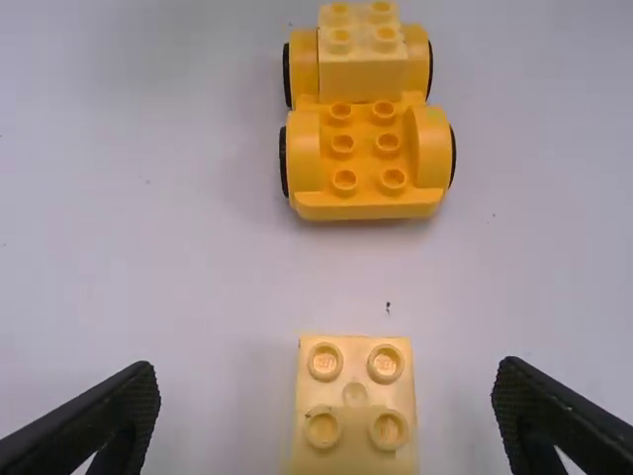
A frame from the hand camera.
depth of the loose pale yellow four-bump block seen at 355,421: 10 centimeters.
